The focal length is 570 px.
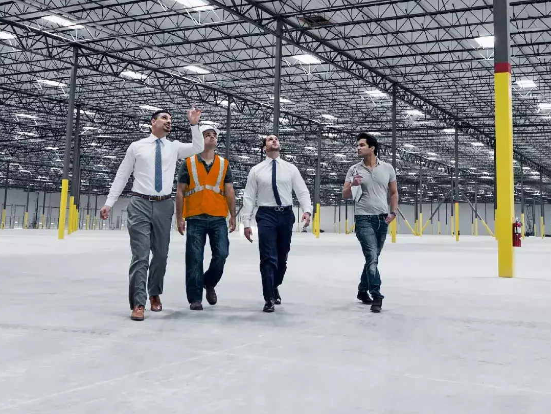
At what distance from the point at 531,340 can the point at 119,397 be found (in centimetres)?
300

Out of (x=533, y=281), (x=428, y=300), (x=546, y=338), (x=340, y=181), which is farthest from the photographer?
(x=340, y=181)

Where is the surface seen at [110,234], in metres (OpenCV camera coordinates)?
(-9.84, 1.66, 34.07)

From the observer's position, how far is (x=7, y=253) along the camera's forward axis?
43.7 feet

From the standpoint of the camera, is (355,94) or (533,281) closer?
(533,281)

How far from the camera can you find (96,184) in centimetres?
7578

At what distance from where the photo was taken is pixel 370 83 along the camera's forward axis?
29148mm

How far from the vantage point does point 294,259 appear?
13170 mm

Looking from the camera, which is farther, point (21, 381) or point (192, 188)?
point (192, 188)

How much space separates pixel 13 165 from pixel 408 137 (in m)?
44.0

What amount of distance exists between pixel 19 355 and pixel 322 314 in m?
2.71

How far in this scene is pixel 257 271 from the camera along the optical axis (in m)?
9.76

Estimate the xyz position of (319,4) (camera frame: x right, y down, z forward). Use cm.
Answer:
(166, -769, 2180)

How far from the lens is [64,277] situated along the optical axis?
27.1 feet

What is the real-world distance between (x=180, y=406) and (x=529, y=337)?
9.46 feet

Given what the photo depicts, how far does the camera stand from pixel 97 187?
3082 inches

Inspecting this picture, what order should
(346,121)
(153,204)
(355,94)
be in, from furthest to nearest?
(346,121), (355,94), (153,204)

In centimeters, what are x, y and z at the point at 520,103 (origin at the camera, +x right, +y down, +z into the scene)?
(1443, -609, 3376)

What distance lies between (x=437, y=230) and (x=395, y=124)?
4763cm

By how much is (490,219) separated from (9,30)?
2577 inches

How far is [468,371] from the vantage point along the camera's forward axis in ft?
10.6

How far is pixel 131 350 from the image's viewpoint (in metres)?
3.66

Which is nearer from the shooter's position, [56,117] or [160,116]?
[160,116]
